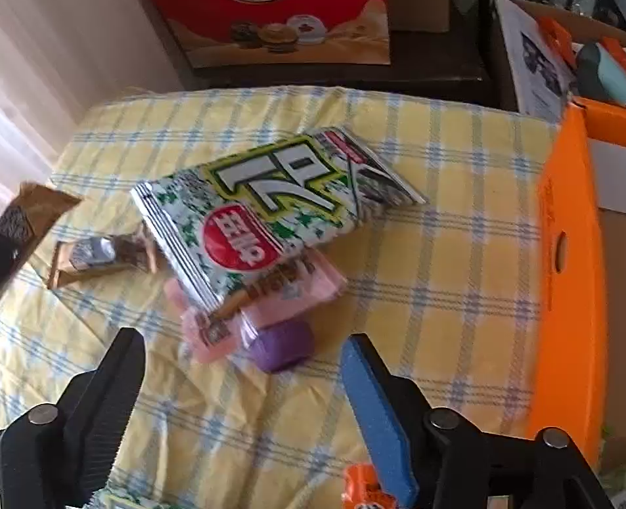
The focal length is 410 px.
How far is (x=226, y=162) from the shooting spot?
20.3cm

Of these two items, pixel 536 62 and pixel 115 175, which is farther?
pixel 536 62

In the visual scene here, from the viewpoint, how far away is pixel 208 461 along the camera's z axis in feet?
0.598

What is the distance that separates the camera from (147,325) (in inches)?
8.70

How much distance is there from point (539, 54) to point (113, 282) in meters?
0.599

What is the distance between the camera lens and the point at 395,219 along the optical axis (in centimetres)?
23.0

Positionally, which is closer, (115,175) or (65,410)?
(65,410)

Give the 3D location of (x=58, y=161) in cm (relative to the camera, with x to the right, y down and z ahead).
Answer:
(-22.8, -8.4, 30.7)

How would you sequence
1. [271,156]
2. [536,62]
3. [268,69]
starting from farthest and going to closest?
1. [268,69]
2. [536,62]
3. [271,156]

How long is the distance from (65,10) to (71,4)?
0.012m

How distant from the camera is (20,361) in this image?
8.71 inches

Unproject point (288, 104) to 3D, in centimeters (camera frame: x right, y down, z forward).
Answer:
(-1.6, -10.7, 27.5)

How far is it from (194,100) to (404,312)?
22.9 cm

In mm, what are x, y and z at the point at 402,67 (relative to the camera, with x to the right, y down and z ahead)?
(138, -263, 529)

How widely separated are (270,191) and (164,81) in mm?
363

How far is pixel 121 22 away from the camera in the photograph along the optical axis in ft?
1.182

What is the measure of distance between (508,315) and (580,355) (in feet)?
0.235

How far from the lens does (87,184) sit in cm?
28.5

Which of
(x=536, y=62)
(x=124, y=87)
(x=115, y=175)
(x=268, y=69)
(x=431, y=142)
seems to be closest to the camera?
(x=431, y=142)

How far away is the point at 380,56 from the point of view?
519mm

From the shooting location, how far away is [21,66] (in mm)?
255

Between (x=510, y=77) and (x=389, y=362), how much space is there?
419mm
